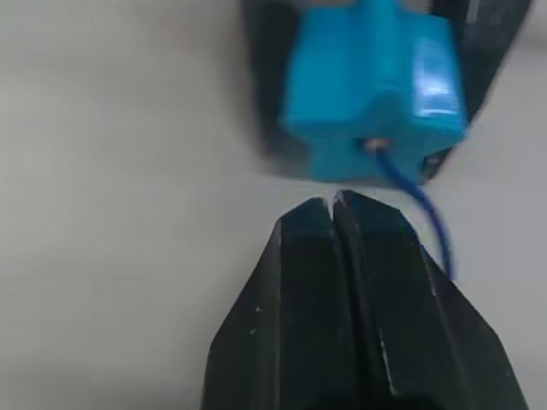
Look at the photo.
From where the camera sits, does pixel [302, 156] lie nearer than pixel [326, 297]? (Y/N)
N
Which one is more distant from the lens: pixel [275, 109] or pixel [311, 284]?
pixel [275, 109]
How far away from the viewer does pixel [467, 83] sit (inches)?
approximately 4.5 inches
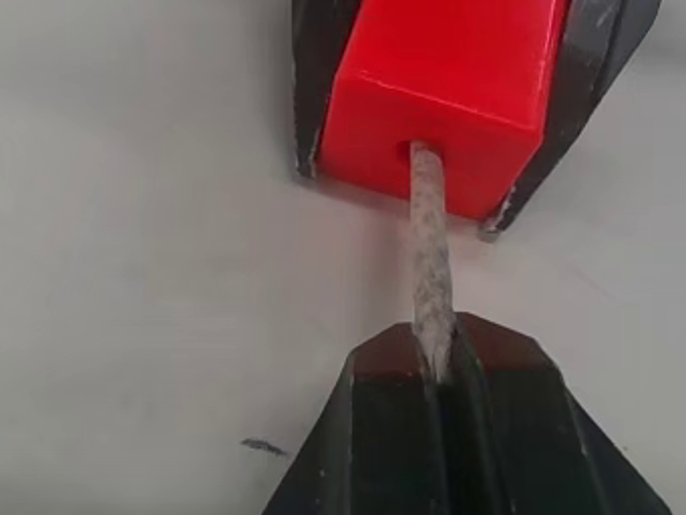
Which one is more distant from the lens: pixel [622, 216] or pixel [67, 347]?
pixel [622, 216]
How far away from the viewer does pixel [97, 45] sit (inches)?
approximately 5.5 inches
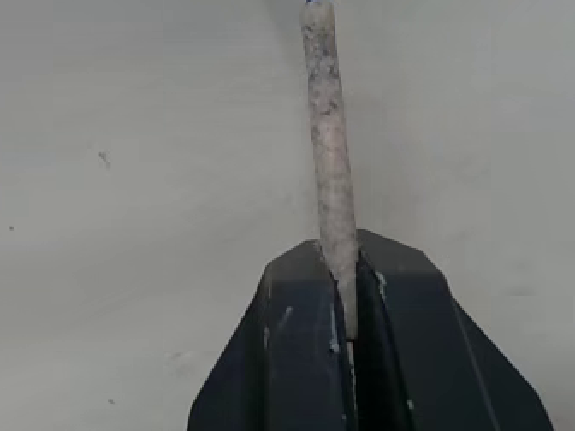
How far away from the viewer does pixel [521, 200] sit (inches)?
approximately 4.4 inches
